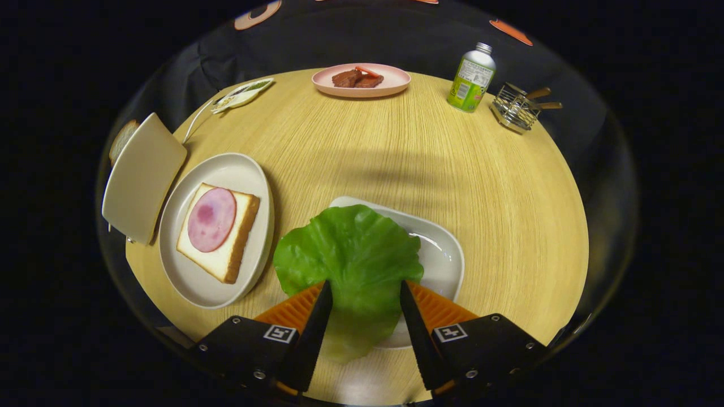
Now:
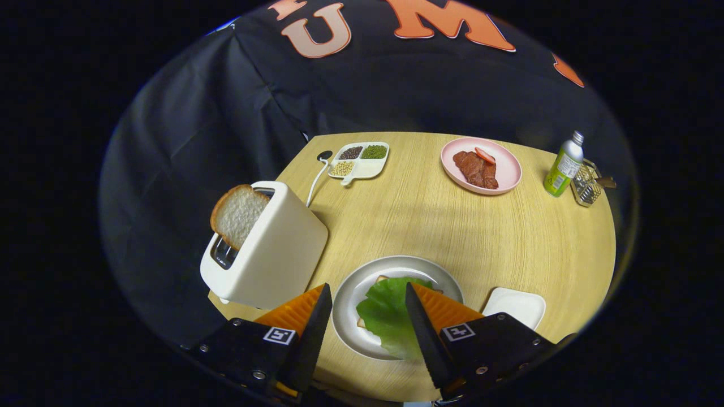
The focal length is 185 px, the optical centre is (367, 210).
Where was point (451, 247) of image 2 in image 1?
[290, 146]
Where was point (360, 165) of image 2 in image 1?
[239, 97]
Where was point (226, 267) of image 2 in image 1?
out of view
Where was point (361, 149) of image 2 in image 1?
[249, 86]
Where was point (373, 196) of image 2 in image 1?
[237, 118]
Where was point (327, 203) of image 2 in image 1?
[199, 134]
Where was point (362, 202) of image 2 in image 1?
[226, 124]
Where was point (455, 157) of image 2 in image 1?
[334, 76]
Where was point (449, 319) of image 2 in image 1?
on the gripper
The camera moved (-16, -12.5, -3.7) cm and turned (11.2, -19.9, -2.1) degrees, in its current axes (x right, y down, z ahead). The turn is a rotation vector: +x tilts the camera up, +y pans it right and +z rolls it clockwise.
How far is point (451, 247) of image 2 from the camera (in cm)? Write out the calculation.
Same point in image 1: (290, 146)
Lens distortion: too large to triangulate
Estimated depth ≈ 29.1 cm
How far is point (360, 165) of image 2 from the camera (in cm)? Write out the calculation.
Same point in image 1: (239, 97)
Lens distortion: too large to triangulate
Estimated depth ≈ 46.6 cm
